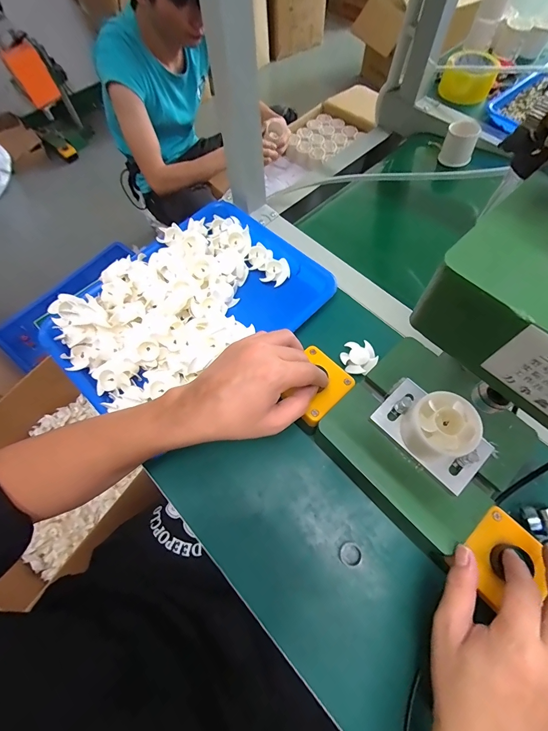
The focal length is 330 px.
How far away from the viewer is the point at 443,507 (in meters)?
0.293

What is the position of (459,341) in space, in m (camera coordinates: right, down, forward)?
(0.073, -0.009, 0.128)

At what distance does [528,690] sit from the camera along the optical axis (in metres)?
0.205

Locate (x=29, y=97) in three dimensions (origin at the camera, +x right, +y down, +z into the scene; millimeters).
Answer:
(-1288, -1409, 1715)

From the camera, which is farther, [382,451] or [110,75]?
[110,75]

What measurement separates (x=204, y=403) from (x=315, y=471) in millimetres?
165

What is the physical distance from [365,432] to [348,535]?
0.112 meters

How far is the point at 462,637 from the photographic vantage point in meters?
0.238

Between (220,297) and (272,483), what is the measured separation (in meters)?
0.242

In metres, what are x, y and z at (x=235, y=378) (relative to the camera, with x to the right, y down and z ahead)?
(-0.033, 0.011, 0.274)

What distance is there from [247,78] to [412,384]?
407 mm

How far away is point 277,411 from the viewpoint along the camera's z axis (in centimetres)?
29.0

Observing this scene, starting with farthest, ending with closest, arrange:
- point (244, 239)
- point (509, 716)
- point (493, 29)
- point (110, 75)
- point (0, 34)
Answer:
point (0, 34) > point (110, 75) > point (493, 29) > point (244, 239) > point (509, 716)

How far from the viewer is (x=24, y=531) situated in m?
0.286

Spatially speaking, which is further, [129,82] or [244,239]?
[129,82]

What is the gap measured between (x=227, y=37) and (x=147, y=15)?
0.784 m

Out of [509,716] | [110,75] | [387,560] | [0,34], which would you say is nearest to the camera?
[509,716]

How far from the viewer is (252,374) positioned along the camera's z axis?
27.1cm

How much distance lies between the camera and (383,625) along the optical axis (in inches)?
11.95

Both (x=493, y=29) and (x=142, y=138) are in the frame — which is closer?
(x=493, y=29)

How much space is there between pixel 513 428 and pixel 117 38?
3.839 ft

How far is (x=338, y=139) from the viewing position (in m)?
1.162

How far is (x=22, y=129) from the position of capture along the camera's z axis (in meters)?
1.675
